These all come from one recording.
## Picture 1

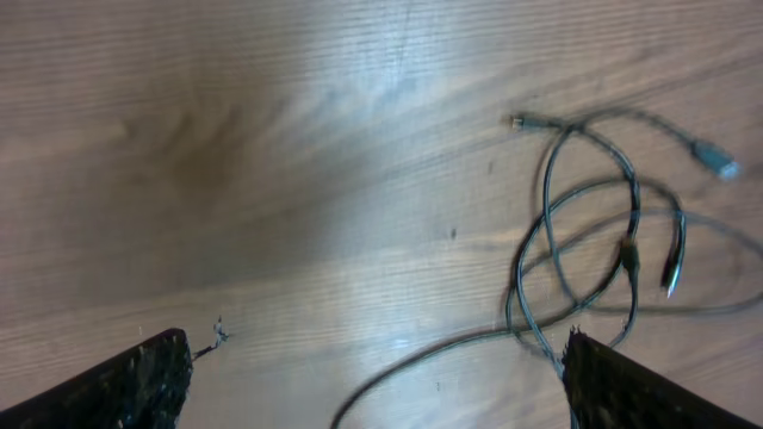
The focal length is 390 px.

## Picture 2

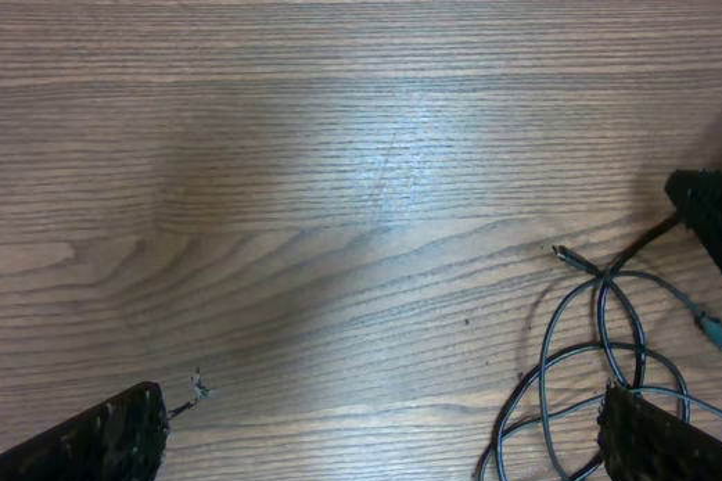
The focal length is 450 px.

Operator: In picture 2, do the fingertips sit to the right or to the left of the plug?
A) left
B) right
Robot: A)
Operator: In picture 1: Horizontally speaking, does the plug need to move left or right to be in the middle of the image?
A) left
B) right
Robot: A)
